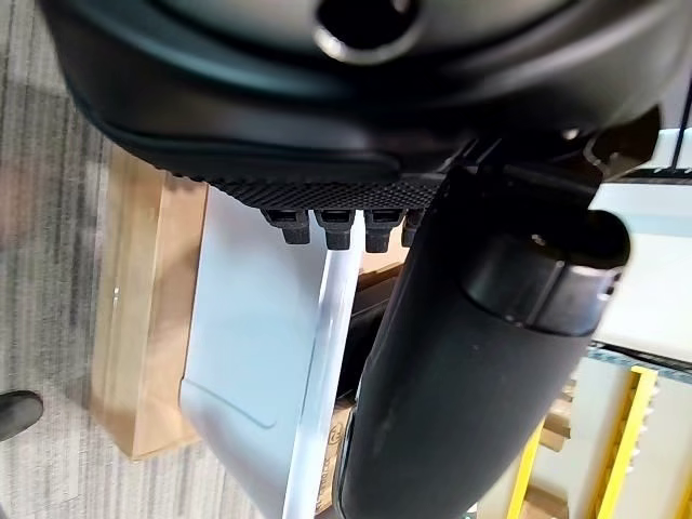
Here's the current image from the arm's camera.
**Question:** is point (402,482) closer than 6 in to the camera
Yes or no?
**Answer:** Yes

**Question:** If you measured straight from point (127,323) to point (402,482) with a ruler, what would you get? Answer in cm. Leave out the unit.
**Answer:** 51.9

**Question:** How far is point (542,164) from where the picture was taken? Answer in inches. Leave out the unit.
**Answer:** 2.1

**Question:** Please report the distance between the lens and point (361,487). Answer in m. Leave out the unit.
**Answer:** 0.089

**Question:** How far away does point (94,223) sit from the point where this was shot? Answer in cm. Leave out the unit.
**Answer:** 49.9

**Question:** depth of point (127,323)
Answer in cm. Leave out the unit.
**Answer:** 46.9

